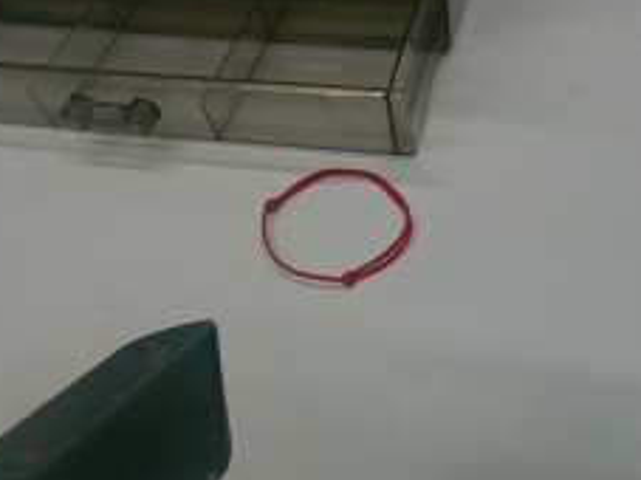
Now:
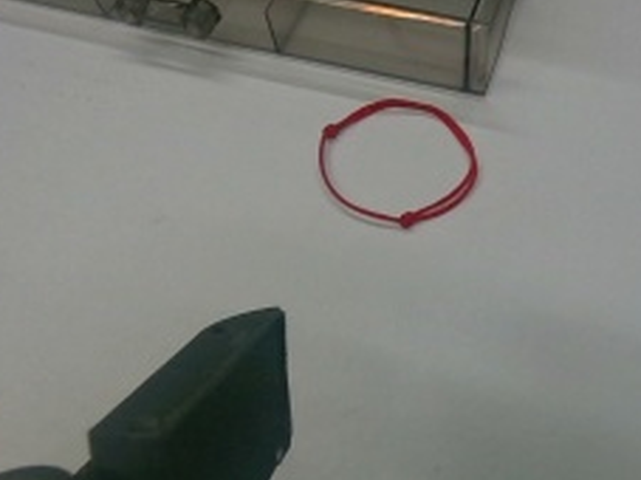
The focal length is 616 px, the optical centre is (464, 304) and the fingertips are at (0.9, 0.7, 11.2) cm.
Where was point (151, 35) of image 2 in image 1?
[97, 137]
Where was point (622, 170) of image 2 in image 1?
[550, 209]
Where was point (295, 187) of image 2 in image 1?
[239, 261]
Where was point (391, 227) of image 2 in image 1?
[333, 287]
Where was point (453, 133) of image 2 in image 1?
[388, 194]
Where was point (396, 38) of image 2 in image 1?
[327, 113]
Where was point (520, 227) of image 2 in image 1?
[458, 273]
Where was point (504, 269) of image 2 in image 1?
[445, 314]
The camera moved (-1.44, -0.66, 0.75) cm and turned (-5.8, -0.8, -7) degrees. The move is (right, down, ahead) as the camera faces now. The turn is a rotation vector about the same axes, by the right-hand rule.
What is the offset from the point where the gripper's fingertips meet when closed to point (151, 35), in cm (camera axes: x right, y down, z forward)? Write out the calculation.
In image 1: (97, 137)
Lens distortion: small
With the camera's turn undone = (97, 137) rotated by (5.8, 0.8, 7) degrees = (123, 25)
Parallax in x = 123 - 151 = -28 px
Pixels from centre = 123 - 464 = -341 px
Depth = (focal length * move right - pixels from centre * move ahead) / parallax = (616 * (-1.44) - (-341) * 0.75) / (-28) = (-887.04 - (-255.75)) / (-28) = -631.29 / (-28) = 22.5 cm
Right of the camera ≈ -11.6 cm
Down from the camera ≈ -9.9 cm
Offset = (right, down, depth) - fingertips = (-11.6, -9.9, 22.5) - (0.9, 0.7, 11.2) = (-12.5, -10.6, 11.3) cm
Between the fingers? no
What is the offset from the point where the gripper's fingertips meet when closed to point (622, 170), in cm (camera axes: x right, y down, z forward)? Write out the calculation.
In image 1: (550, 209)
Lens distortion: small
With the camera's turn undone = (550, 209) rotated by (5.8, 0.8, 7) degrees = (576, 156)
Parallax in x = 576 - 622 = -46 px
Pixels from centre = 576 - 464 = 112 px
Depth = (focal length * move right - pixels from centre * move ahead) / parallax = (616 * (-1.44) - 112 * 0.75) / (-46) = (-887.04 - 84) / (-46) = -971.04 / (-46) = 21.1 cm
Right of the camera = (x - centre x) * depth / focal length = (622 - 464) * 21.1 / 616 = 5.4 cm
Down from the camera = (y - centre y) * depth / focal length = (170 - 304) * 21.1 / 616 = -4.6 cm
Offset = (right, down, depth) - fingertips = (5.4, -4.6, 21.1) - (0.9, 0.7, 11.2) = (4.5, -5.3, 9.9) cm
Between the fingers? no
